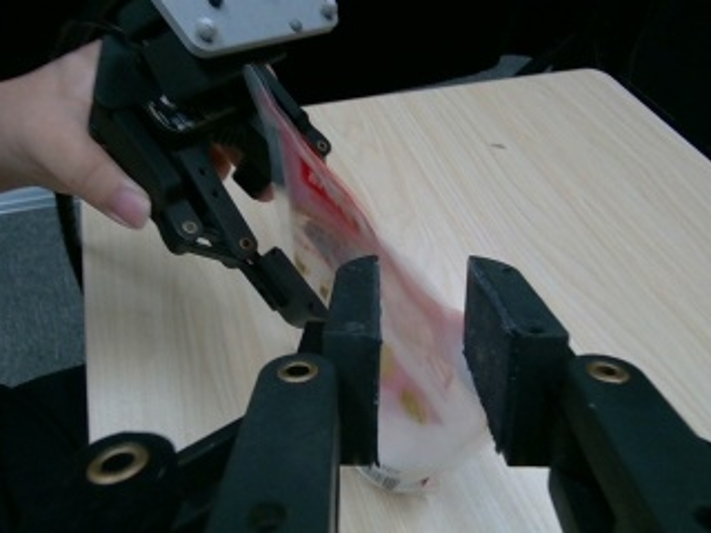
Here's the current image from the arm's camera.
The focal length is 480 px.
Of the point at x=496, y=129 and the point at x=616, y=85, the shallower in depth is the point at x=496, y=129.
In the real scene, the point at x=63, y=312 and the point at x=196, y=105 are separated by 1.002 m, point to point.
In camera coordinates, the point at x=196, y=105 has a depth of 0.200 m.
